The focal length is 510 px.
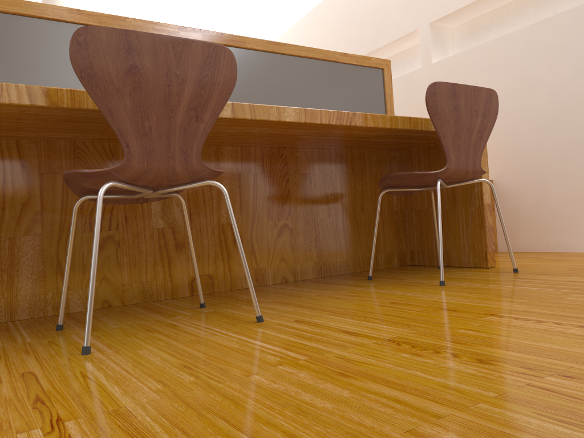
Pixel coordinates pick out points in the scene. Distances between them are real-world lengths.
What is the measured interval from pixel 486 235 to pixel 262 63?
118 cm

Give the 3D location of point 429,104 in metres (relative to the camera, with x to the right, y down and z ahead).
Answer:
(0.46, -0.39, 1.70)

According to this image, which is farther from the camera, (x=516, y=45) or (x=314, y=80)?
(x=516, y=45)

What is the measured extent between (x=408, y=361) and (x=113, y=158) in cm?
129

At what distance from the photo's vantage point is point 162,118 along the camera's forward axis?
1160mm

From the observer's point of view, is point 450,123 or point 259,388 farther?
point 450,123

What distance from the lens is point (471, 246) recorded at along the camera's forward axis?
2151 millimetres

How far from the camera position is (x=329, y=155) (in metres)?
2.23

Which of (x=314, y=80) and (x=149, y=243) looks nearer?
(x=149, y=243)

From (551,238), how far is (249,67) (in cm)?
179

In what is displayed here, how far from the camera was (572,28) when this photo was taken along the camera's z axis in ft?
8.20

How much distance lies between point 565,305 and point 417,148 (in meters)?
1.30

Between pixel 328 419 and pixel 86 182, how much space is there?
835 millimetres

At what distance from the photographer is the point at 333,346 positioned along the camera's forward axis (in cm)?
95

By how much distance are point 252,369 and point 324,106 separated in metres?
1.66

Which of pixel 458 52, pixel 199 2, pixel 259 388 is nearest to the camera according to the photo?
pixel 259 388

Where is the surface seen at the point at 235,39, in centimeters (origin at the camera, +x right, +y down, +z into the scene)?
(-23, -73, 205)

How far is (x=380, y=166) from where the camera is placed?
2.40 meters

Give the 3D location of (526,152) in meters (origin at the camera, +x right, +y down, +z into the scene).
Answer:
(1.27, -0.36, 2.74)

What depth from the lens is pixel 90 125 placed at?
4.74 feet

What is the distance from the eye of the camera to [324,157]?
222 cm

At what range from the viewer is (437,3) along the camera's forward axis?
3188 mm

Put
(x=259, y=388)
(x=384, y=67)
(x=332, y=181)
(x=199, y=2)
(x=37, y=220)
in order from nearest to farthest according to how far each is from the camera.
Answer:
(x=259, y=388) → (x=37, y=220) → (x=332, y=181) → (x=384, y=67) → (x=199, y=2)
